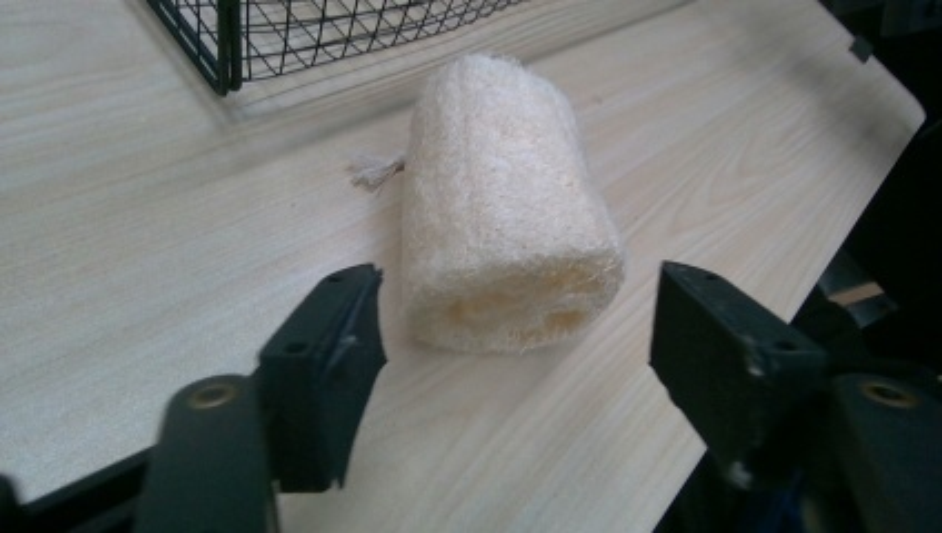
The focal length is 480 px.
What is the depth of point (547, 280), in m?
0.13
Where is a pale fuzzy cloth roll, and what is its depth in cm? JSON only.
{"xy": [512, 243], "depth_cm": 11.6}
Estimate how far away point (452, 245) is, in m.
0.12
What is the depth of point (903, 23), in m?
0.29
